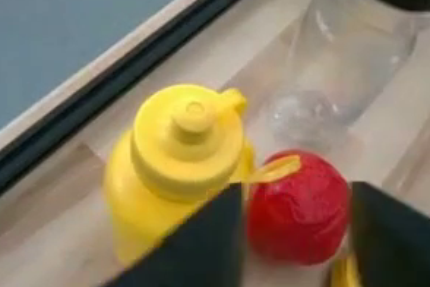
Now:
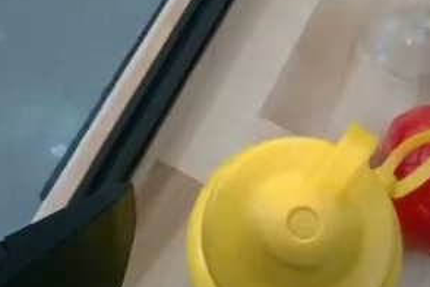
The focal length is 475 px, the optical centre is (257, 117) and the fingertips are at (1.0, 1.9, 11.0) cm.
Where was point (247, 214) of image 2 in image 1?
[163, 115]
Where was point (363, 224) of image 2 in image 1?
[225, 136]
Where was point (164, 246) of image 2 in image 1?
[66, 209]
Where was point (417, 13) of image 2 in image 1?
[310, 98]
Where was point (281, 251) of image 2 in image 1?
[181, 120]
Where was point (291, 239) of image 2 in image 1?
[188, 115]
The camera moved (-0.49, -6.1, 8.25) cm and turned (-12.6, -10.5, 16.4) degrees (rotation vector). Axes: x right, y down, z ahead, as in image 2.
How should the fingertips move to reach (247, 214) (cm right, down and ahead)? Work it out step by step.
In image 1: (163, 115)
Lens distortion: small
With the camera's turn undone = (163, 115) rotated by (12.6, 10.5, -16.4) degrees = (238, 26)
Disparity in y = 26 - 214 = -188 px
Pixels from centre = 26 - 117 = -91 px
Depth = (focal length × move down - pixels from centre × move ahead) / disparity = (475 × (-6.1) - (-91) × 8.25) / (-188) = (-2897.5 - (-750.75)) / (-188) = -2146.75 / (-188) = 11.4 cm
Right of the camera = (x - centre x) × depth / focal length = (247 - 257) × 11.4 / 475 = -0.2 cm
Down from the camera = (y - centre y) × depth / focal length = (214 - 117) × 11.4 / 475 = 2.3 cm
Offset = (right, down, depth) - fingertips = (-0.2, 2.3, 11.4) - (1.0, 1.9, 11.0) = (-1.2, 0.4, 0.4) cm
Is that point where the fingertips would close? yes
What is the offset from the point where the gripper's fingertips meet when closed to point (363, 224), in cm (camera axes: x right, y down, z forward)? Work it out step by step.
In image 1: (225, 136)
Lens distortion: small
With the camera's turn undone = (225, 136) rotated by (12.6, 10.5, -16.4) degrees = (303, 27)
Disparity in y = 27 - 224 = -197 px
Pixels from centre = 27 - 117 = -90 px
Depth = (focal length × move down - pixels from centre × move ahead) / disparity = (475 × (-6.1) - (-90) × 8.25) / (-197) = (-2897.5 - (-742.5)) / (-197) = -2155 / (-197) = 10.9 cm
Right of the camera = (x - centre x) × depth / focal length = (363 - 257) × 10.9 / 475 = 2.4 cm
Down from the camera = (y - centre y) × depth / focal length = (224 - 117) × 10.9 / 475 = 2.5 cm
Offset = (right, down, depth) - fingertips = (2.4, 2.5, 10.9) - (1.0, 1.9, 11.0) = (1.4, 0.6, -0.1) cm
Is that point where the fingertips would close? yes
